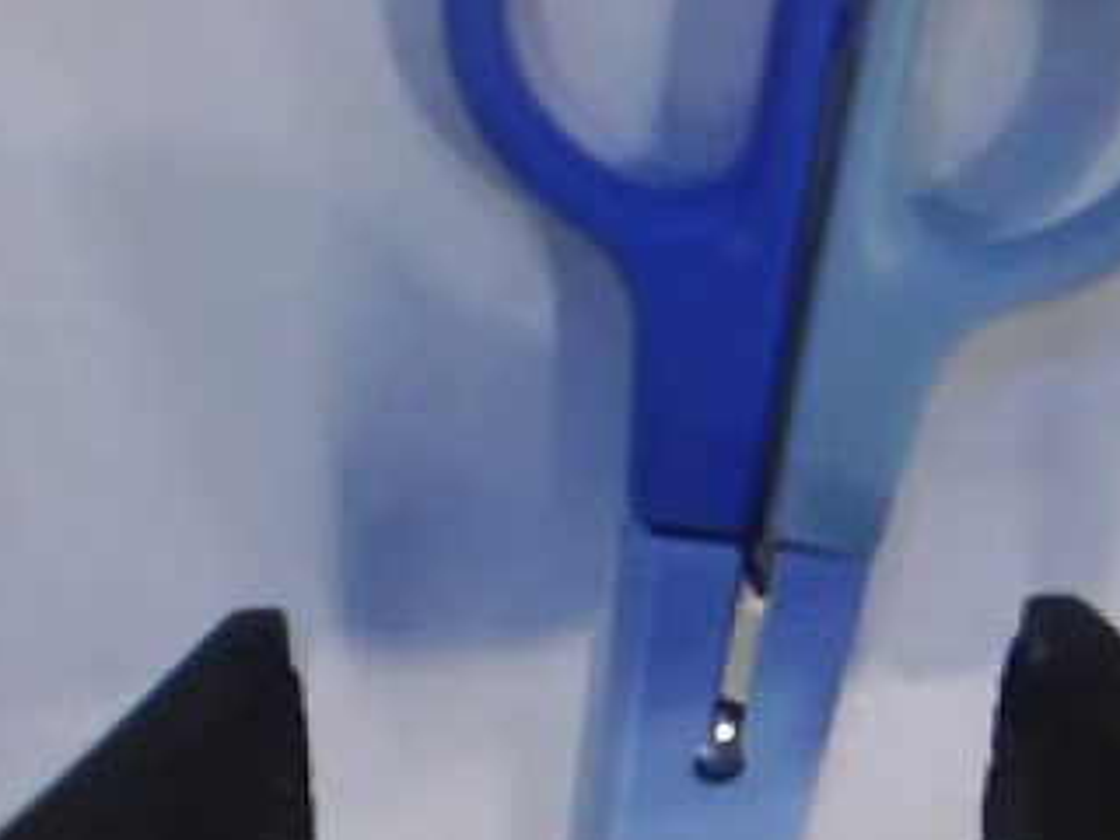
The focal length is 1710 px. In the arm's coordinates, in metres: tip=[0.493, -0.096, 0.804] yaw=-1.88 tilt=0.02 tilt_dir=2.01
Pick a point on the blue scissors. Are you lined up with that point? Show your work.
Blue scissors: pixel (764, 428)
Spot straight below the gripper: (641, 609)
Error right in the picture ~ 0.009 m
Error up in the picture ~ 0.013 m
Picture right, in the arm's axes = (cos(yaw), sin(yaw)) = (cos(-1.88), sin(-1.88)) = (-0.304, -0.953)
Picture up, in the arm's axes = (-sin(yaw), cos(yaw)) = (0.953, -0.304)
Move = error right * picture right + error up * picture up = 0.009 * (-0.304, -0.953) + 0.013 * (0.953, -0.304) = (0.010, -0.013) m
Goal = tip + move = (0.493, -0.096) + (0.010, -0.013) = (0.503, -0.109) m
Length of the move = sqrt(0.010**2 + (-0.013)**2) = 0.016 m
Lined up (within 0.02 m)? 0.016 < 0.02, so yes
